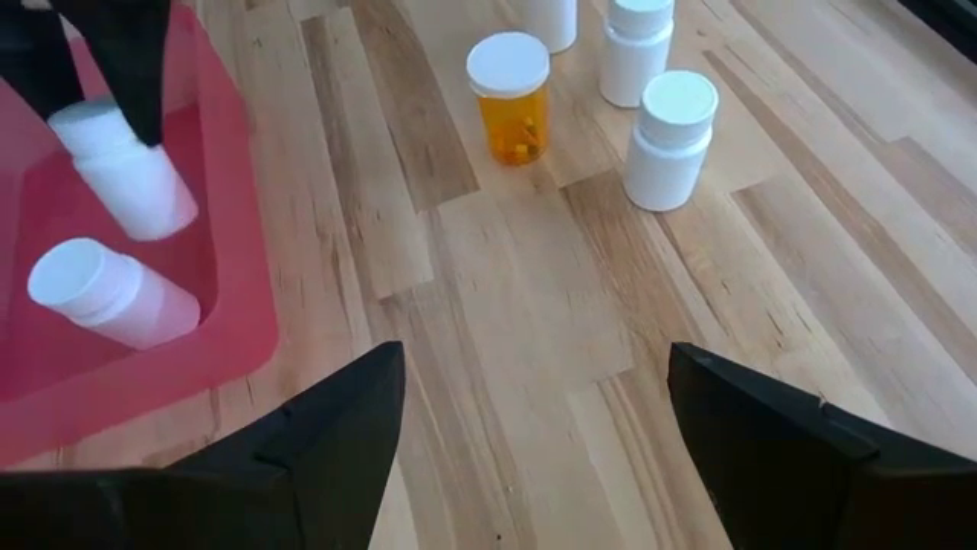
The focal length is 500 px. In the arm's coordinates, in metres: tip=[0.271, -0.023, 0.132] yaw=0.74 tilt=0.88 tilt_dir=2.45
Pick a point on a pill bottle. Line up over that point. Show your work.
Pill bottle: at (510, 55)
Where the gripper would land: (570, 461)
Error right in the picture: about -0.015 m
Error up in the picture: about 0.197 m
Picture right, in the arm's axes = (cos(yaw), sin(yaw)) = (cos(0.74), sin(0.74)) = (0.738, 0.674)
Picture up, in the arm's axes = (-sin(yaw), cos(yaw)) = (-0.674, 0.738)
Move = error right * picture right + error up * picture up = -0.015 * (0.738, 0.674) + 0.197 * (-0.674, 0.738) = (-0.144, 0.135) m
Goal = tip + move = (0.271, -0.023) + (-0.144, 0.135) = (0.127, 0.112) m
Distance to move = sqrt((-0.144)^2 + 0.135^2) = 0.197 m
Lined up before the move (within 0.02 m)? 0.197 >= 0.02, so no
